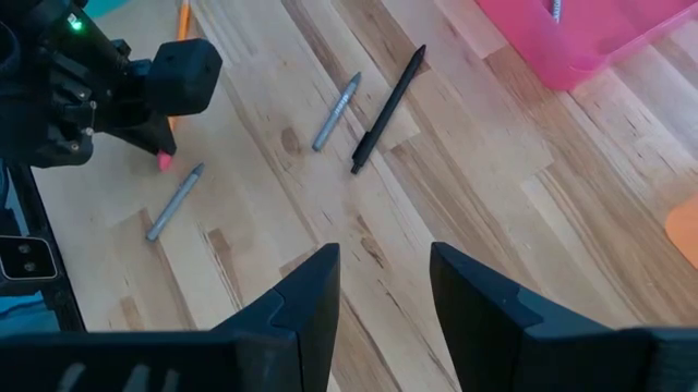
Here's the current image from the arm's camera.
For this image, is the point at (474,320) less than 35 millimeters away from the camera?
no
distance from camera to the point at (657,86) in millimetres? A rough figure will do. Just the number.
317
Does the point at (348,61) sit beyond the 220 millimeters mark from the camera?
yes
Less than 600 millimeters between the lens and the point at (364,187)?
yes
